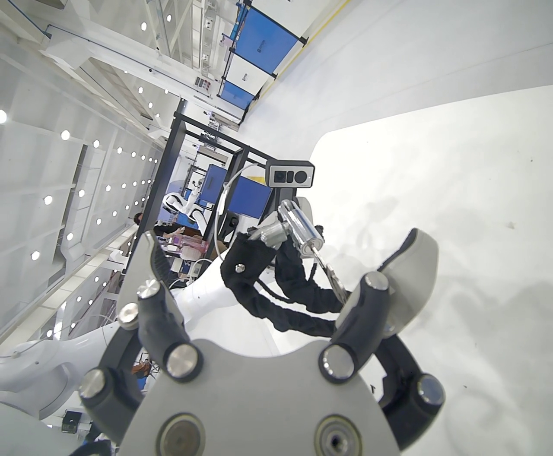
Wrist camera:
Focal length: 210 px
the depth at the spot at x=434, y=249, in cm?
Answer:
Roughly 7.5 cm.
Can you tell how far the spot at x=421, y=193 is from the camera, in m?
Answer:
Roughly 0.320 m.
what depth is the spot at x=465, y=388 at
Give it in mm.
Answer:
Roughly 193 mm.
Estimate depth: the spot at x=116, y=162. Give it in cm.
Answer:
Roughly 542.0 cm.
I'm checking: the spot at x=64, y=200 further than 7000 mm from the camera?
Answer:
No.
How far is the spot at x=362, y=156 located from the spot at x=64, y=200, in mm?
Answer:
Roughly 6037 mm.
